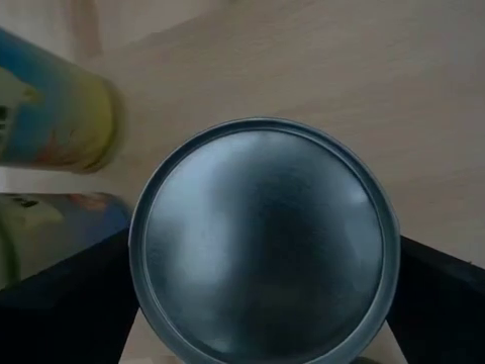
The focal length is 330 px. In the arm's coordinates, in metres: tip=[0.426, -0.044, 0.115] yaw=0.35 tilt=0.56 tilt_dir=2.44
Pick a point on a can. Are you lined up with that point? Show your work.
Can: pixel (264, 241)
Going straight down, the gripper lands at: (263, 241)
Gap right in the image ≈ 0.006 m
Gap up in the image ≈ 0.002 m
Image right, in the arm's axes = (cos(yaw), sin(yaw)) = (cos(0.35), sin(0.35)) = (0.939, 0.343)
Image up, in the arm's axes = (-sin(yaw), cos(yaw)) = (-0.343, 0.939)
Move = gap right · image right + gap up · image up = 0.006 · (0.939, 0.343) + 0.002 · (-0.343, 0.939) = (0.005, 0.004) m
New position = tip + move = (0.426, -0.044) + (0.005, 0.004) = (0.431, -0.040) m
Distance to move = √(0.005² + 0.004²) = 0.006 m
Lined up (within 0.02 m)? 0.006 < 0.02, so yes
